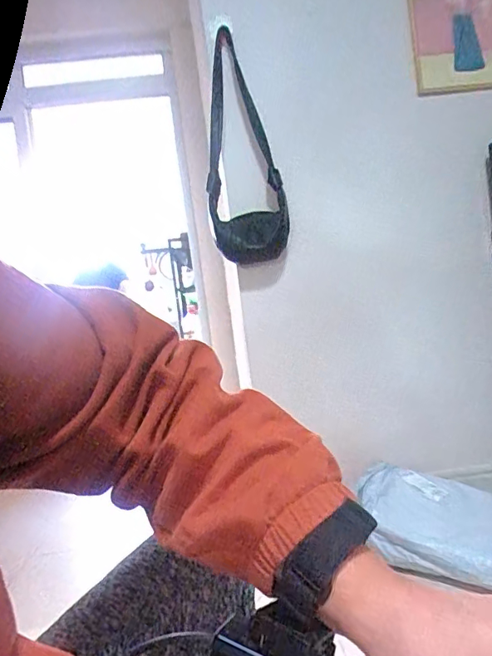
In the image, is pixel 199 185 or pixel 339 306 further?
pixel 199 185

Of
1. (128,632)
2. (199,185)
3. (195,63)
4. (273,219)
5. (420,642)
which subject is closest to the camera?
(420,642)

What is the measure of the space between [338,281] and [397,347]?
31.3 centimetres

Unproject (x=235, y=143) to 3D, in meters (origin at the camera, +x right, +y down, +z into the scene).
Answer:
(-0.028, -0.500, 1.309)

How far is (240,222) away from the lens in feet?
4.200

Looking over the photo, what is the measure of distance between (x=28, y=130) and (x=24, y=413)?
2.536 metres

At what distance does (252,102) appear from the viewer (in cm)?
123.1

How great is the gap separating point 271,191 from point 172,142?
4.584 ft

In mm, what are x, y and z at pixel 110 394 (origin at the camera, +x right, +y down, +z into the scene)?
(-82, 41, 293)

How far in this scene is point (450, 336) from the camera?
4.669 ft

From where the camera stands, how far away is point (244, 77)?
121.2cm

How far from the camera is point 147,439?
0.984ft

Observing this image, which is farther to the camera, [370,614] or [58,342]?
[58,342]

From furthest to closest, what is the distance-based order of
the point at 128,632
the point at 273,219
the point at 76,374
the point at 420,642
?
the point at 273,219
the point at 128,632
the point at 76,374
the point at 420,642

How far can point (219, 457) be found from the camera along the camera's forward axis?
11.36 inches

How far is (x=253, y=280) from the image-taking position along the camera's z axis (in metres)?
1.253

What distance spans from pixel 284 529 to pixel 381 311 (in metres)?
1.189

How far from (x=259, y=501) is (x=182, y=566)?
221 mm

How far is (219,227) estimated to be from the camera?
1258mm

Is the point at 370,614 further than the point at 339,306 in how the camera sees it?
No

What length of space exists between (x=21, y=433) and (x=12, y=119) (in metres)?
2.526

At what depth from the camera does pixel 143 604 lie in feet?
1.373

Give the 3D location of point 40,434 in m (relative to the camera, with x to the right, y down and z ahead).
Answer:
(-0.120, 0.062, 0.281)
